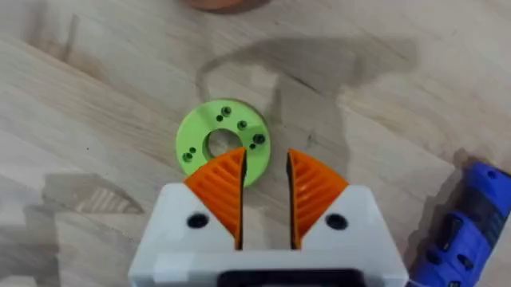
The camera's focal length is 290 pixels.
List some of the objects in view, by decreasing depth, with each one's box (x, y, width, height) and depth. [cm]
- blue tool: [409, 163, 102, 124]; 27.1 cm
- green ring: [176, 100, 95, 87]; 26.8 cm

